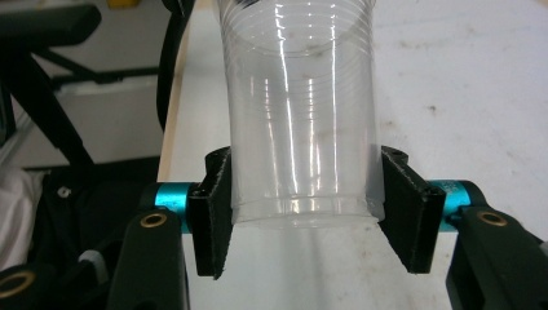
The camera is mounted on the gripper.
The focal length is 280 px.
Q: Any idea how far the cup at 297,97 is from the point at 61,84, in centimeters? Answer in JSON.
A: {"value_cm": 167.6}
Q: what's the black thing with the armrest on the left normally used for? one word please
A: sitting
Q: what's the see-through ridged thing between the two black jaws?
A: a clear plastic cup
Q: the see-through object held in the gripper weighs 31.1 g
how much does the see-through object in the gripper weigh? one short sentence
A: it weighs 31.1 g.
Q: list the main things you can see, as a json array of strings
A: ["clear plastic cup", "black gripper jaws", "white tabletop", "black chair"]
